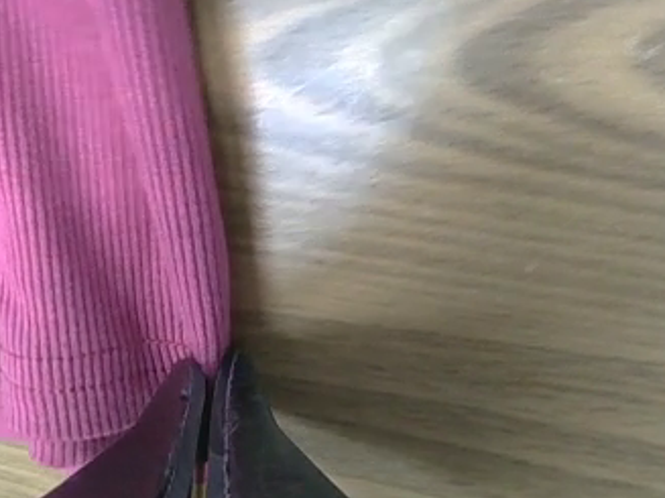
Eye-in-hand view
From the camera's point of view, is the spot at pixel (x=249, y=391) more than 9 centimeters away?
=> Yes.
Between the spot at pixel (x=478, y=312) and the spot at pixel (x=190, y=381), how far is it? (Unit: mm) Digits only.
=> 46
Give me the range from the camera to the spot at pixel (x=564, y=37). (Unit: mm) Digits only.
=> 103
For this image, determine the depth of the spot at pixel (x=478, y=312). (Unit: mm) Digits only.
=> 125
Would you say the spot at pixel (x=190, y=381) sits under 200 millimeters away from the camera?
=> Yes.
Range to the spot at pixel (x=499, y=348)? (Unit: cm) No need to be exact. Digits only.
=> 13
